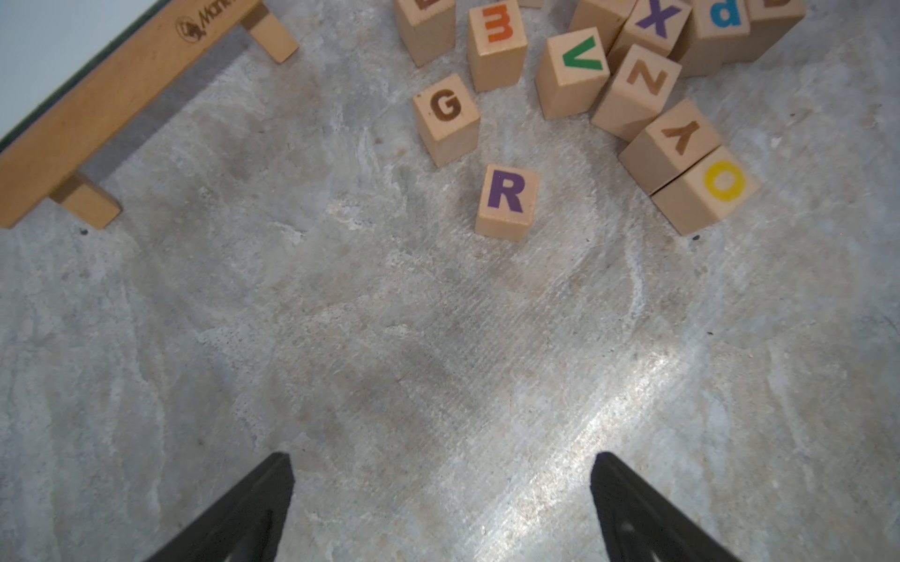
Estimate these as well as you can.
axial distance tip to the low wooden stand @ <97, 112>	11.5 centimeters.
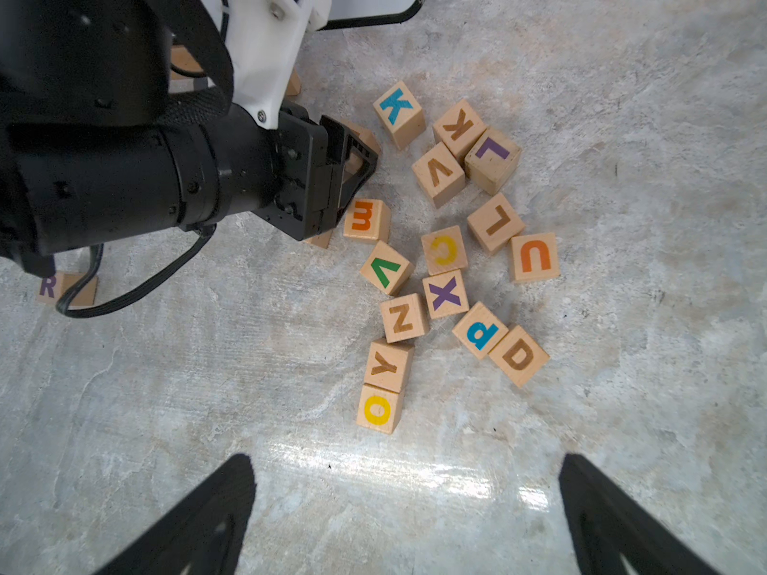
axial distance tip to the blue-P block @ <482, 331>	13.1 centimeters.
